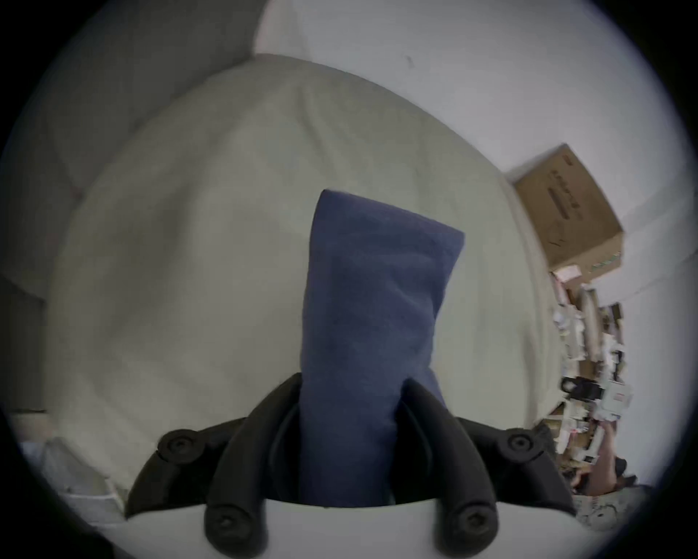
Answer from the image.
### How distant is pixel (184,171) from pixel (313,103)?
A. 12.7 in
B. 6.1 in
A.

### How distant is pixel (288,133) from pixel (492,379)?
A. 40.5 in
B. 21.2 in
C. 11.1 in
B.

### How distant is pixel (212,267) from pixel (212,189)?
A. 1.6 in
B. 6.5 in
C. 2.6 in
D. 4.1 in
D.

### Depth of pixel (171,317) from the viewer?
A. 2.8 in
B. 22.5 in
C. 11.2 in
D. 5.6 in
D.

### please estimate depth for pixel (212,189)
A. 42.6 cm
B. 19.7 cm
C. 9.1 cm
B.

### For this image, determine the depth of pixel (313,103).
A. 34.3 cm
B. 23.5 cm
A.

